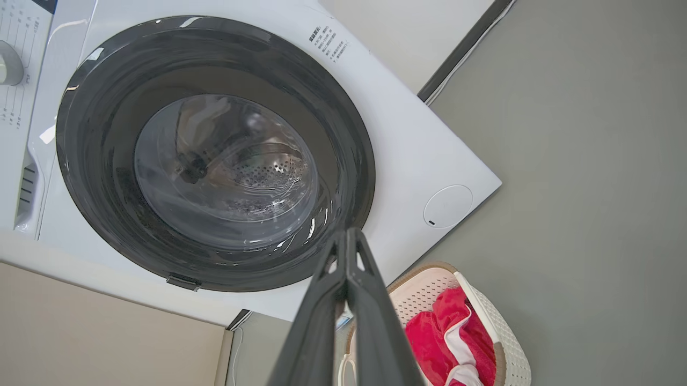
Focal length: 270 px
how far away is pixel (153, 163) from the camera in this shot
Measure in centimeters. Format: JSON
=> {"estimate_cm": 41.5}
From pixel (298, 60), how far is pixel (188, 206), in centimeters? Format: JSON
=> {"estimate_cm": 33.0}
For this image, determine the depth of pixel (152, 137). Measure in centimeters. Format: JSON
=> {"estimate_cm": 39.1}
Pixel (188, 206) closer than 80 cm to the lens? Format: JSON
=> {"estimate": true}
